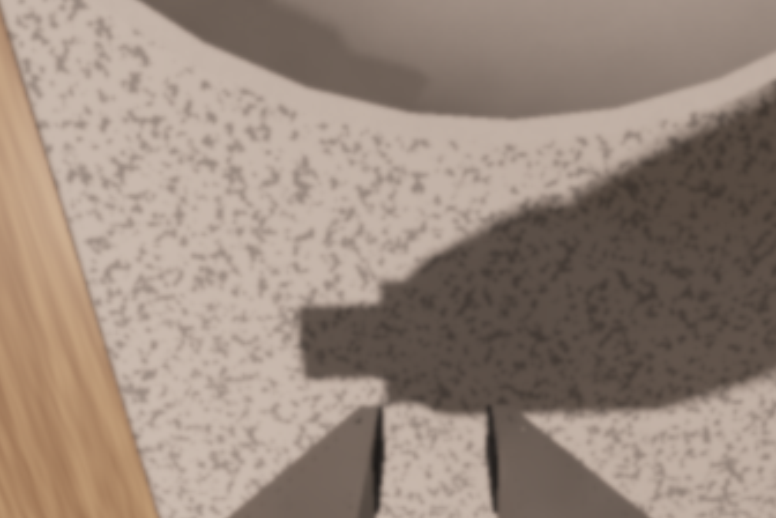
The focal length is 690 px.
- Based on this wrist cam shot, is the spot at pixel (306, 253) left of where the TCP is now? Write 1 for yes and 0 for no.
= 1
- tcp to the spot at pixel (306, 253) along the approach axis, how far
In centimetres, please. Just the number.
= 1.6
